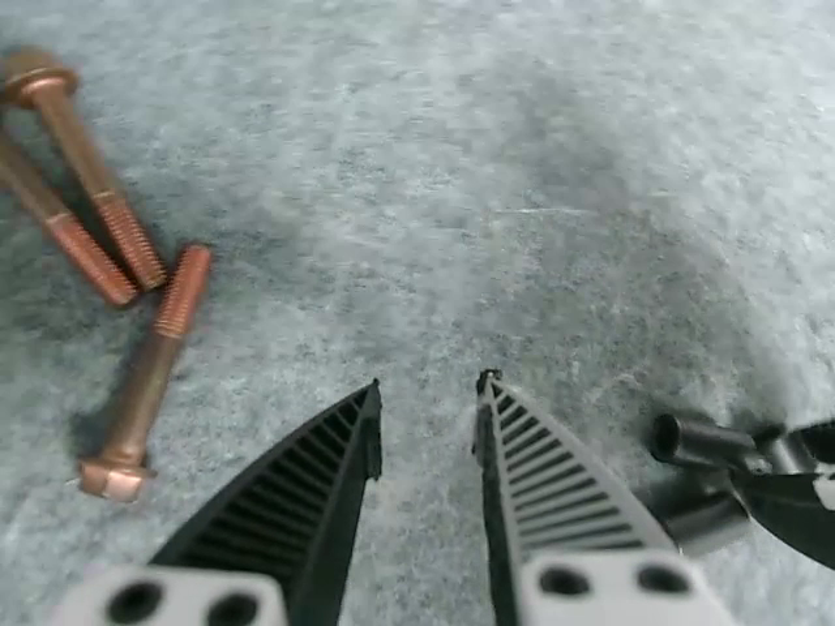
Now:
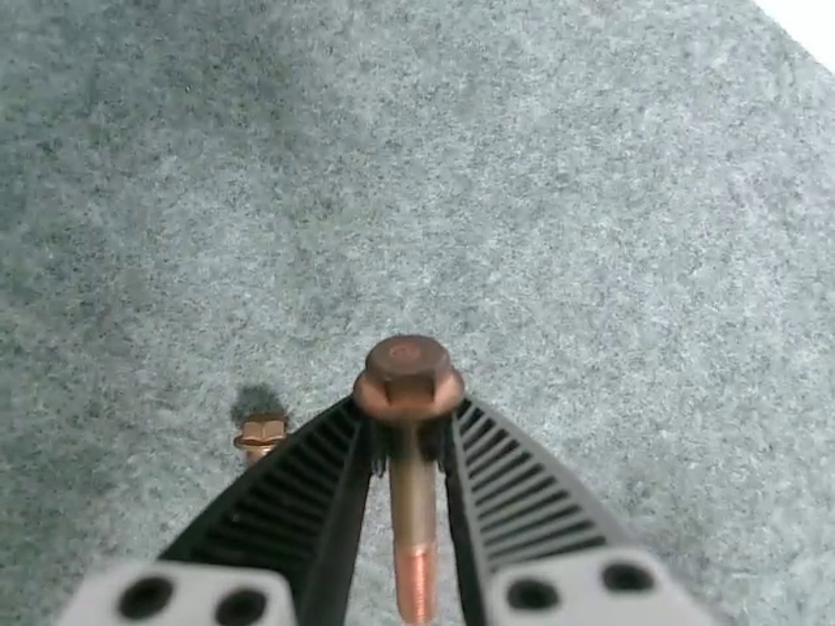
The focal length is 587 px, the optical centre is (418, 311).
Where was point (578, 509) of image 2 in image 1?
on the gripper
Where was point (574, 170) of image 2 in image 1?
out of view
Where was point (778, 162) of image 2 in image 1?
out of view
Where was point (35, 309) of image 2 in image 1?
out of view
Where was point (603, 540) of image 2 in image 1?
on the gripper
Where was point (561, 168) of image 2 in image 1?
out of view
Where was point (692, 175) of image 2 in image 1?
out of view
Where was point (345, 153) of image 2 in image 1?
out of view
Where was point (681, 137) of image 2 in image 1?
out of view
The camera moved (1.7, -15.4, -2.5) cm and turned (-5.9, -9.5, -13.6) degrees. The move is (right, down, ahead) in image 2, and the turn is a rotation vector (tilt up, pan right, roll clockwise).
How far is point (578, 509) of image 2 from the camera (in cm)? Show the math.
Match in image 1: it moves with the camera, so can't triangulate
Depth by eye ≈ 8.6 cm
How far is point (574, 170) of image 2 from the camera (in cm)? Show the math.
Match in image 1: out of view, so can't triangulate
Depth by eye ≈ 24.2 cm
